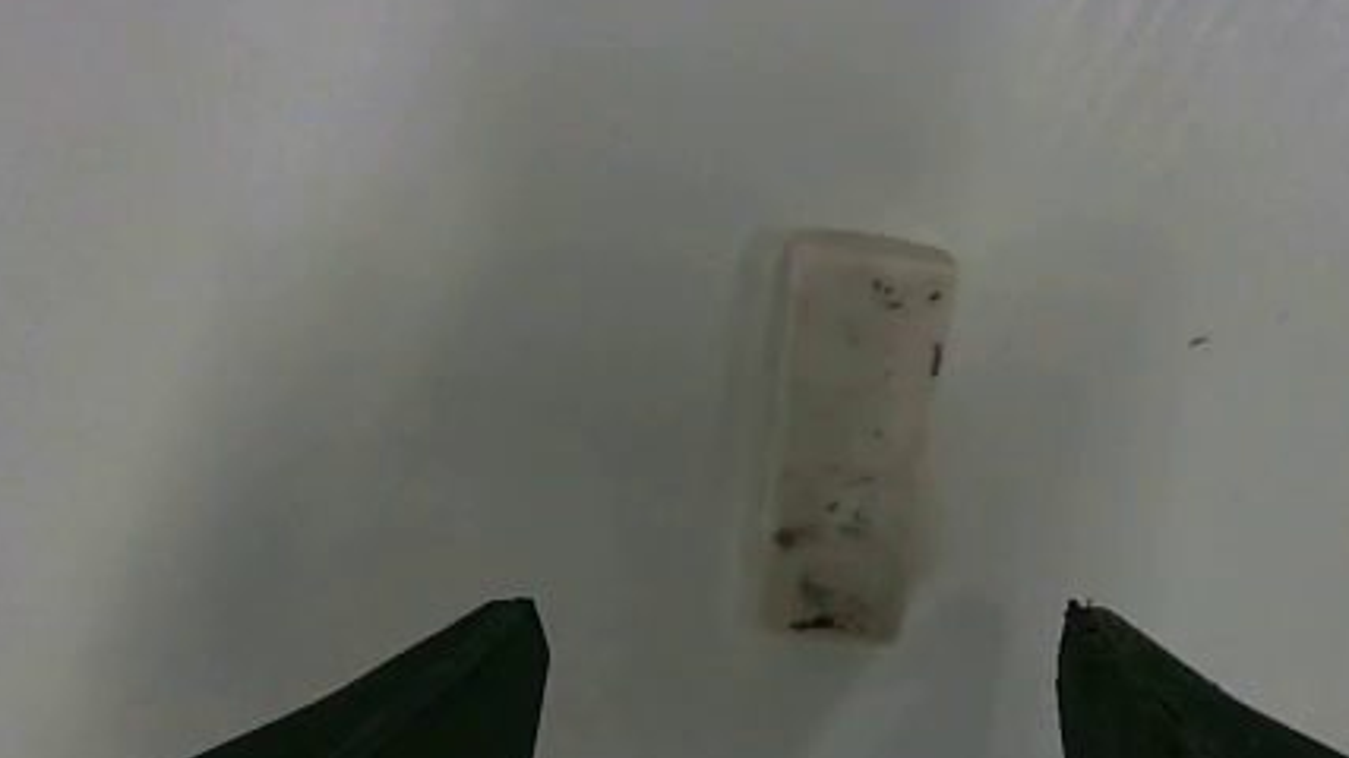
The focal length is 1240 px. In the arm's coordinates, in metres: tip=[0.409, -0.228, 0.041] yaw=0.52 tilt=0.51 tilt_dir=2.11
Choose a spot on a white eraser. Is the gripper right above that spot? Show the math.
White eraser: pixel (848, 431)
Spot straight below the gripper: (796, 568)
Offset right in the picture: about 0.007 m
Offset up in the picture: about 0.019 m
Picture right, in the arm's axes = (cos(yaw), sin(yaw)) = (cos(0.52), sin(0.52)) = (0.868, 0.497)
Picture up, in the arm's axes = (-sin(yaw), cos(yaw)) = (-0.497, 0.868)
Move = offset right * picture right + offset up * picture up = 0.007 * (0.868, 0.497) + 0.019 * (-0.497, 0.868) = (-0.003, 0.020) m
Goal = tip + move = (0.409, -0.228) + (-0.003, 0.020) = (0.406, -0.208) m
Distance to move = sqrt((-0.003)^2 + 0.020^2) = 0.02022 m
Lined up (within 0.02 m)? 0.02022 >= 0.02, so no
